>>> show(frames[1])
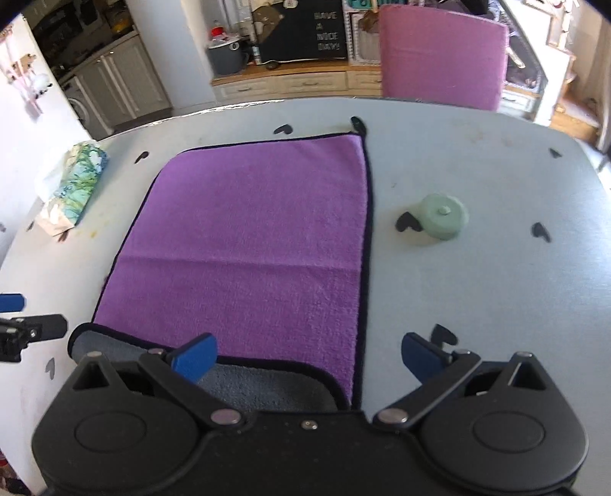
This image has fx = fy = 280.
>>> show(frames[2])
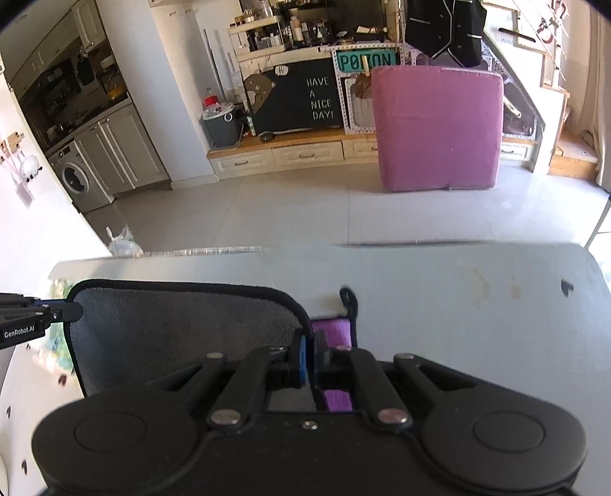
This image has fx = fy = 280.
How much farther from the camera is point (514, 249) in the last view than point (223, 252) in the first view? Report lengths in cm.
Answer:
6.5 cm
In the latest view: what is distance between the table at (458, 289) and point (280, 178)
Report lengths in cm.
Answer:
173.4 cm
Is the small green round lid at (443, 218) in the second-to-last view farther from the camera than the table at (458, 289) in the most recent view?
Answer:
no
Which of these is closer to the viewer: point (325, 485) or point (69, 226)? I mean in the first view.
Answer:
point (325, 485)
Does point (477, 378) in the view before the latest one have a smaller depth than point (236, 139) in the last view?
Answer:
yes
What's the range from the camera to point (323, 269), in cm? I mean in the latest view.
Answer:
37.6 cm
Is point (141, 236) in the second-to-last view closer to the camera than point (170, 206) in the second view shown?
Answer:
yes
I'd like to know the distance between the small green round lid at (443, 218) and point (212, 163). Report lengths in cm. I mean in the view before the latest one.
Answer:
28.6 cm
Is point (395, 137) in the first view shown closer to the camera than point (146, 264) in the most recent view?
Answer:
yes
